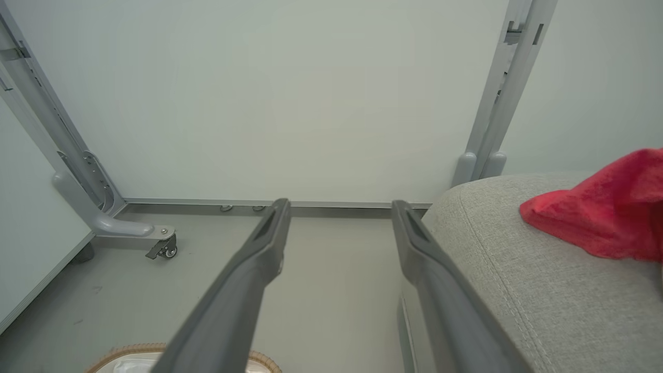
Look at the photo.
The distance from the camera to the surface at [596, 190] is 8 in.
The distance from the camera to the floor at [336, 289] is 23 in.
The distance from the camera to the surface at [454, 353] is 2 in.
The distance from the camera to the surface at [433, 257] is 3 in.
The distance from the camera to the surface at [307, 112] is 22 in.
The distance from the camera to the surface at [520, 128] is 22 in.
